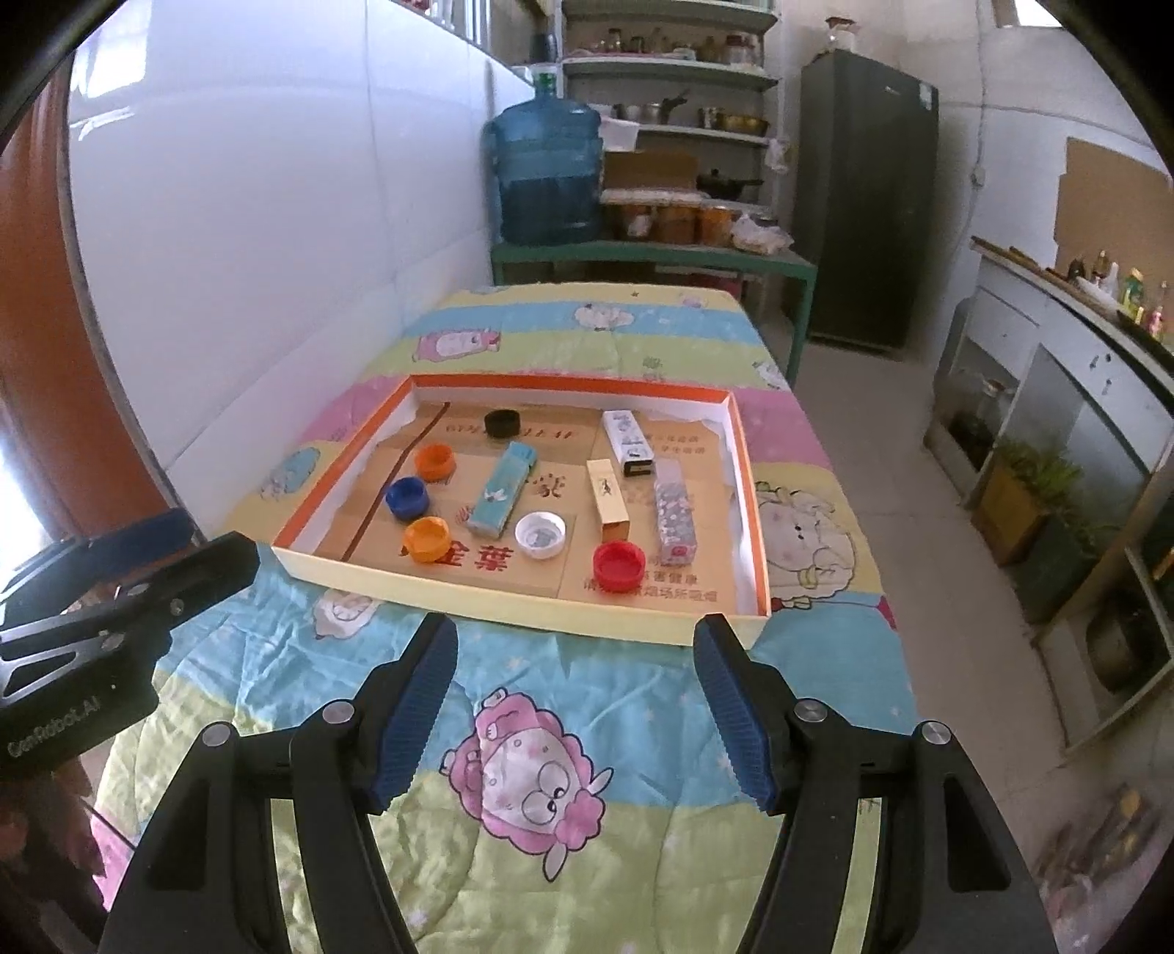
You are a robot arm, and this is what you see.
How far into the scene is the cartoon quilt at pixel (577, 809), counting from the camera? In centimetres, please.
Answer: I'd estimate 16.9cm.
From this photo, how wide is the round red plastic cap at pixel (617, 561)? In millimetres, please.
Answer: Around 30mm across.
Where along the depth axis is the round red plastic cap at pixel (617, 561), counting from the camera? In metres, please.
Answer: I'd estimate 0.268m.
